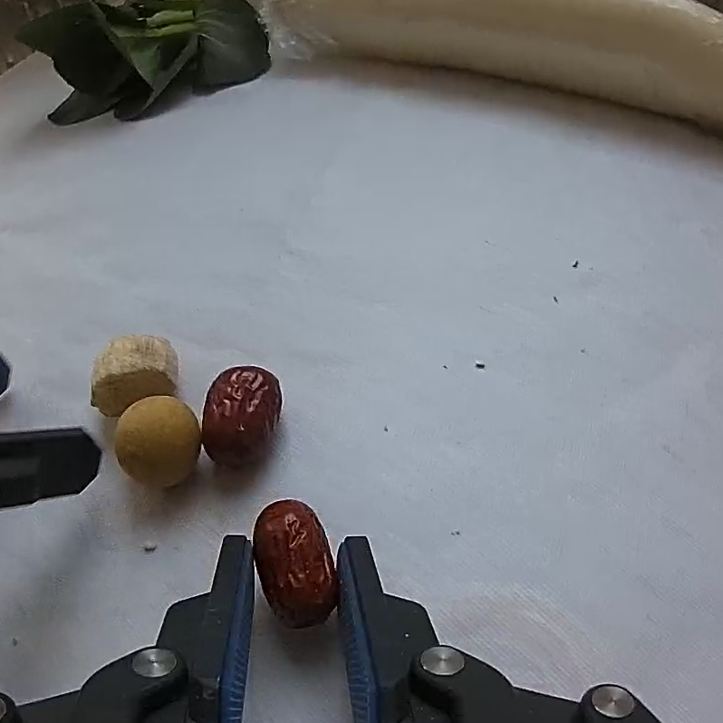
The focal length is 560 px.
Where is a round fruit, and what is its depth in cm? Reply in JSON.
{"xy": [158, 441], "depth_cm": 14.1}
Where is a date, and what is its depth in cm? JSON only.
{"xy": [295, 563], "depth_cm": 11.4}
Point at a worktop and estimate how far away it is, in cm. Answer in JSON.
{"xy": [552, 360], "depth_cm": 14.9}
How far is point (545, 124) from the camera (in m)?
0.210
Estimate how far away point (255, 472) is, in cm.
15.2
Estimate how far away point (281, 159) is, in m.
0.230
